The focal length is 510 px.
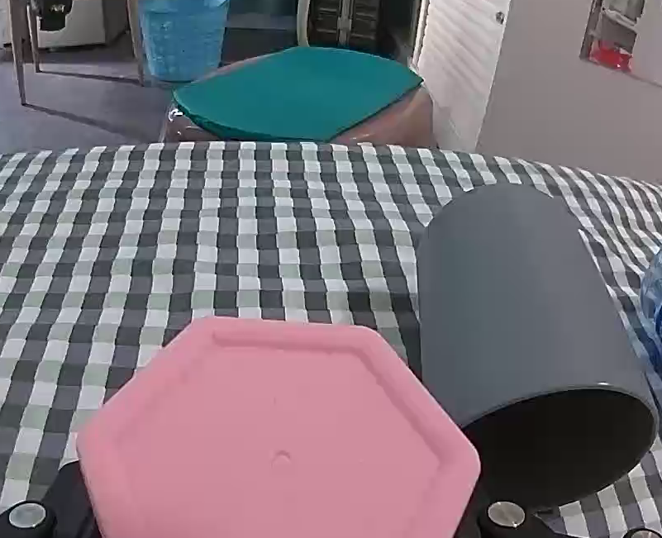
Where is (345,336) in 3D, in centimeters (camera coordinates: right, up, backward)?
(0.2, -1.0, -7.4)

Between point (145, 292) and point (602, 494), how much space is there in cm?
20.1

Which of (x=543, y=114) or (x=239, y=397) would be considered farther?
(x=543, y=114)

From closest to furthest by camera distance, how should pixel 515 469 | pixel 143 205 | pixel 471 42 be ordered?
pixel 515 469 < pixel 143 205 < pixel 471 42

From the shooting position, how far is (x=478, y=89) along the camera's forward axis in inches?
45.61

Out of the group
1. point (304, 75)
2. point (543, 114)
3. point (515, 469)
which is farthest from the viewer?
point (543, 114)

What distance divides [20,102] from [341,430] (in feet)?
6.58

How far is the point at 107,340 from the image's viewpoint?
0.18 m

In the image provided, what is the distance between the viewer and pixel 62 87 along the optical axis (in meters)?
1.67

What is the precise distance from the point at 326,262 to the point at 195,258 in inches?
2.35

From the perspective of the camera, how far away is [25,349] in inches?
6.74

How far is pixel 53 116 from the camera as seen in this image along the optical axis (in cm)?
148.0

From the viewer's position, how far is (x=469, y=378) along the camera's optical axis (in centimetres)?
12.6

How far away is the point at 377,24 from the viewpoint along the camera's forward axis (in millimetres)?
2017

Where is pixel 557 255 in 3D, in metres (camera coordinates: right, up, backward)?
(0.071, 0.005, -0.148)

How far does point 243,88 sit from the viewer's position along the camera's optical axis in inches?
20.10

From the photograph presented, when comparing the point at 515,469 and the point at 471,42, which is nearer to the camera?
the point at 515,469

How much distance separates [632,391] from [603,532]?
77 millimetres

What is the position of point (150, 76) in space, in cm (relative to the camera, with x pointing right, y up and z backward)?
(-67.6, 75.0, -176.8)

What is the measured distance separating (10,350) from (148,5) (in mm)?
1813

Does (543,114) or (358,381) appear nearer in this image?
(358,381)

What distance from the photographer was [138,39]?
1.63 metres

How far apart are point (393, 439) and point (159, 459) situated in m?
0.03
